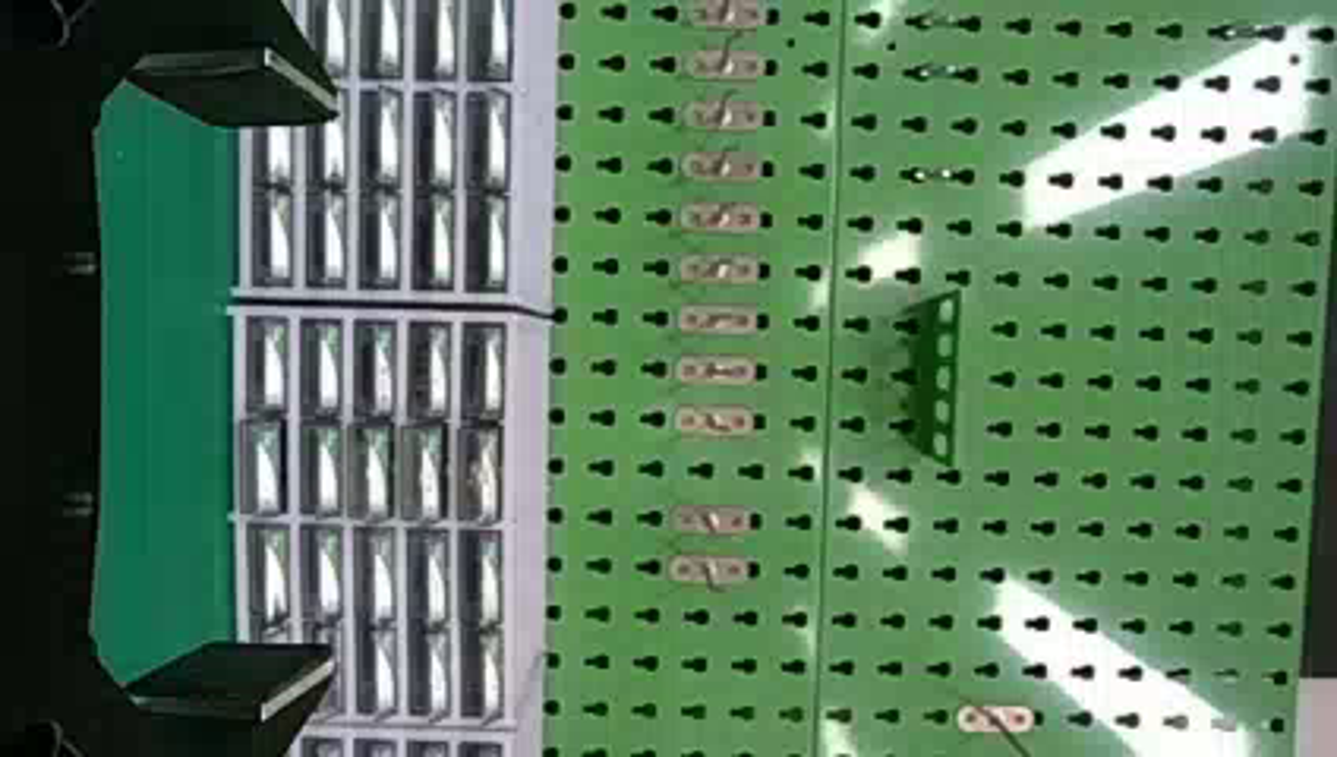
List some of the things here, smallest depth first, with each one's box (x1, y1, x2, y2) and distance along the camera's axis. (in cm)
green pegboard: [546, 0, 1337, 757], 64.6 cm
beige metal hook plate: [687, 50, 766, 82], 66.3 cm
beige metal hook plate: [687, 98, 763, 132], 66.4 cm
beige metal hook plate: [681, 151, 763, 183], 66.7 cm
beige metal hook plate: [681, 202, 763, 233], 66.9 cm
beige metal hook plate: [681, 255, 760, 284], 67.1 cm
beige metal hook plate: [678, 306, 760, 334], 67.2 cm
beige metal hook plate: [678, 356, 757, 385], 67.3 cm
beige metal hook plate: [675, 407, 757, 438], 67.6 cm
beige metal hook plate: [675, 505, 754, 536], 67.9 cm
beige metal hook plate: [668, 555, 750, 587], 68.0 cm
beige metal hook plate: [955, 707, 1034, 735], 68.8 cm

